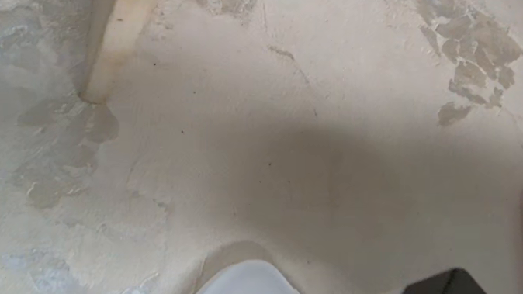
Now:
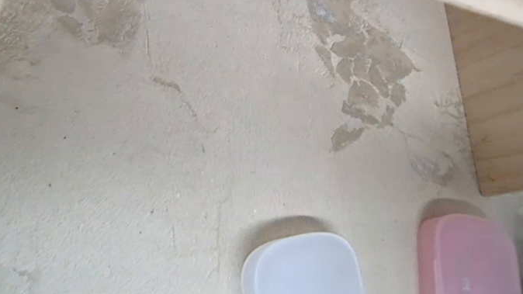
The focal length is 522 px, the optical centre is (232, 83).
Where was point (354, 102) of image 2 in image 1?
[461, 81]
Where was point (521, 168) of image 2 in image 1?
out of view
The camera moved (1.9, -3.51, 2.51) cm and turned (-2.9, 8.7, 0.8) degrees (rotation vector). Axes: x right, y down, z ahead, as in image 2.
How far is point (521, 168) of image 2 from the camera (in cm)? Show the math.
In image 1: out of view, so can't triangulate
Estimated depth: about 38.7 cm
